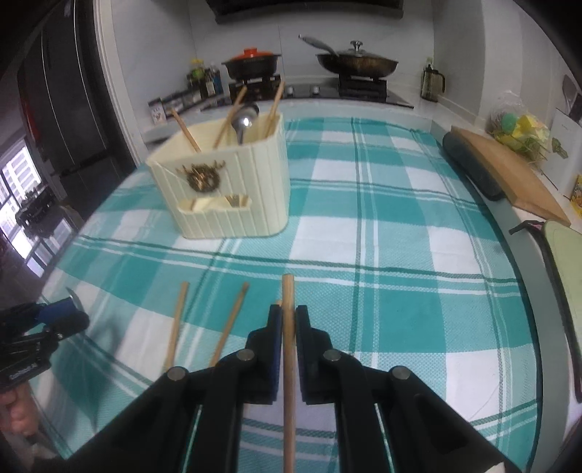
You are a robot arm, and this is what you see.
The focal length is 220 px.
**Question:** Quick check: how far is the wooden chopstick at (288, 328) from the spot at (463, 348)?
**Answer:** about 0.186 m

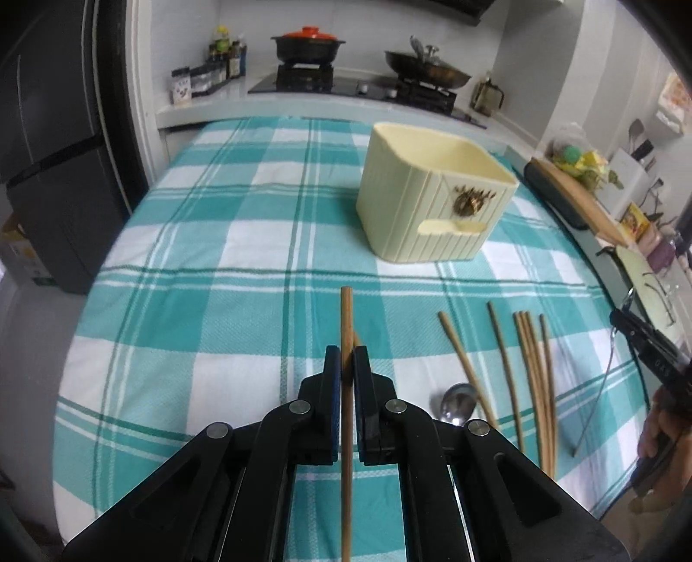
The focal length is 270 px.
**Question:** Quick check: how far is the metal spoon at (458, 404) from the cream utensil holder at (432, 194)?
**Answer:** about 0.183 m

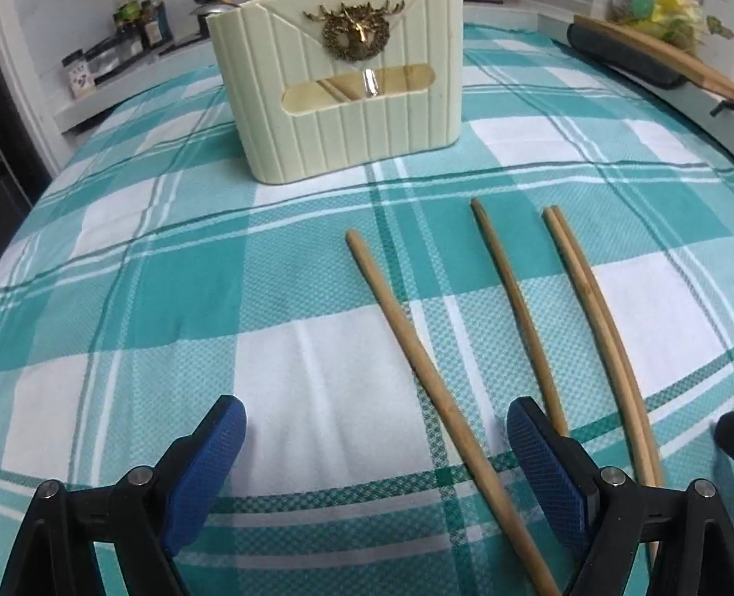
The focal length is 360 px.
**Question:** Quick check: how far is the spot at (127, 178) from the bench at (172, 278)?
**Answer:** about 0.185 m

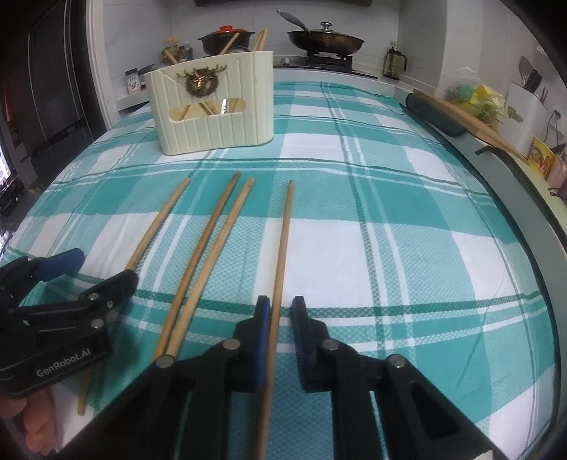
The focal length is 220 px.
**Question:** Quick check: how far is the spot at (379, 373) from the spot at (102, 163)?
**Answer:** about 0.439 m

